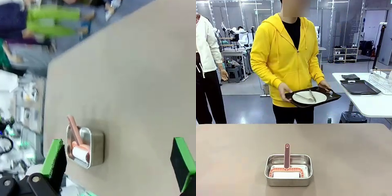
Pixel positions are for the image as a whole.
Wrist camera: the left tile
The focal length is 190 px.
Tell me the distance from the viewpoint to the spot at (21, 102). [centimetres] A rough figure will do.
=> 293 cm
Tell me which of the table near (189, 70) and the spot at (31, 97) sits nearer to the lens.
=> the table near (189, 70)
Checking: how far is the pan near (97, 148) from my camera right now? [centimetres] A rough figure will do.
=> 56 cm
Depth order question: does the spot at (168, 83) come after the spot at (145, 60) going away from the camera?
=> no
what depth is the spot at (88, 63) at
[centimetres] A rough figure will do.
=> 73 cm
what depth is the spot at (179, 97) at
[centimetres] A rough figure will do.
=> 38 cm
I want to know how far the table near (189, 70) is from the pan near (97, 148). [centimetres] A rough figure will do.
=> 35 cm
